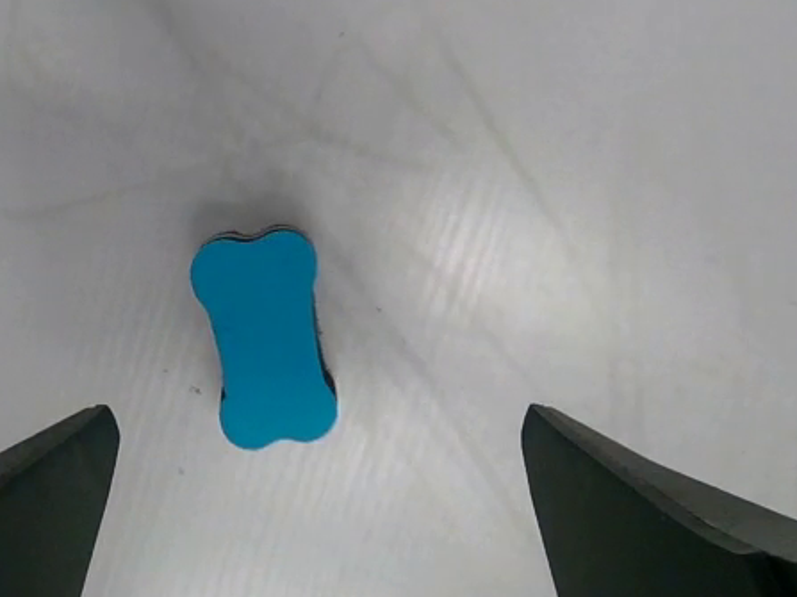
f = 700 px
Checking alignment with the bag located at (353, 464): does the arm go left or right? This photo doesn't show any bag.
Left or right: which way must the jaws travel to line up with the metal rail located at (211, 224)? I can't tell, because I don't see any metal rail.
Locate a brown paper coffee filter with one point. I can't spot any brown paper coffee filter.
